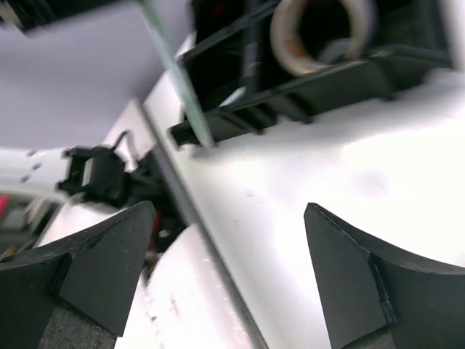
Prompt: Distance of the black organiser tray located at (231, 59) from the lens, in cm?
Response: Approximately 40.5 cm.

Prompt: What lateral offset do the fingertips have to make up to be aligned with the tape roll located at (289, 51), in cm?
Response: 5.8 cm right.

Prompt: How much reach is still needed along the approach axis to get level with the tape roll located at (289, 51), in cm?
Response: Approximately 21.3 cm.

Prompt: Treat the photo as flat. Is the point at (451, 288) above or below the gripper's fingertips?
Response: Below.

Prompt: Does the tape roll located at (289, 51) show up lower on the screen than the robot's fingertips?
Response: No.

